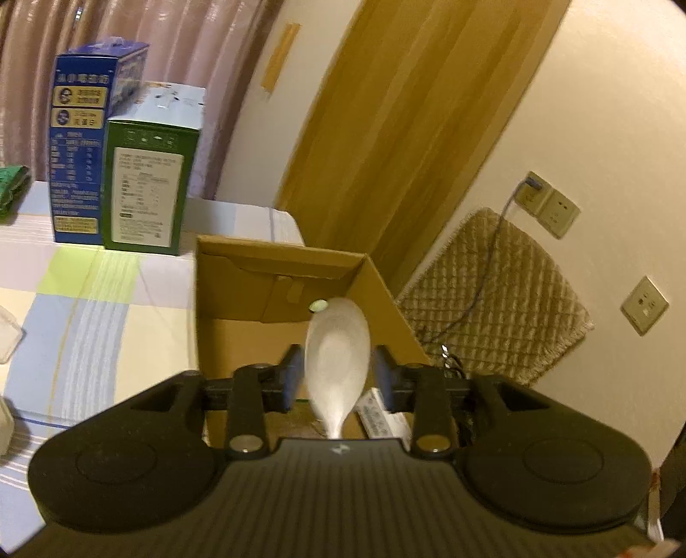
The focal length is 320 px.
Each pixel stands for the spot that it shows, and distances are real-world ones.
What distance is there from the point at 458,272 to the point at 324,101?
50.7 cm

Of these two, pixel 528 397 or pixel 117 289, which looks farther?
pixel 117 289

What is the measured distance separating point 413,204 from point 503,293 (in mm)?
320

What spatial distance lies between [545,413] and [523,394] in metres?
0.016

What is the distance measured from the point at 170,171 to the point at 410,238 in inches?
26.78

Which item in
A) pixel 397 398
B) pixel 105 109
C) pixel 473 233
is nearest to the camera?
pixel 397 398

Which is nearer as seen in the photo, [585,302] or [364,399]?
[364,399]

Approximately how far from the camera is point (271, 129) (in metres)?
0.738

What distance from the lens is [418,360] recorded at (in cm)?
30.8

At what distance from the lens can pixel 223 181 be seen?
4.067 feet

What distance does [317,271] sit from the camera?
1.261 feet

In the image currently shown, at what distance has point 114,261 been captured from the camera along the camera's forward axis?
0.377 m

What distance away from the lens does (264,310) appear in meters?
0.403

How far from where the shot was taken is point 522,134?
668 mm

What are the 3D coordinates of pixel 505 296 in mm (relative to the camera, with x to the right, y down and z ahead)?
(370, 49, 648)

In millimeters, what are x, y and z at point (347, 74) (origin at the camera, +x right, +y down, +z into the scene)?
(12, -366, 504)

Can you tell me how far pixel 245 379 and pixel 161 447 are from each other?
0.040 meters

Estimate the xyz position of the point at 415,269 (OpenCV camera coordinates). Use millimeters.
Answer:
(232, -17, 976)

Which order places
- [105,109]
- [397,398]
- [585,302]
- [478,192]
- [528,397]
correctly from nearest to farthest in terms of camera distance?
[528,397]
[397,398]
[105,109]
[585,302]
[478,192]

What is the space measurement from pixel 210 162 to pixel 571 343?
4.695 feet

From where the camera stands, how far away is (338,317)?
0.164 m

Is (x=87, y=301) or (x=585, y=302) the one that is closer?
(x=87, y=301)

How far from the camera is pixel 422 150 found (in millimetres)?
683
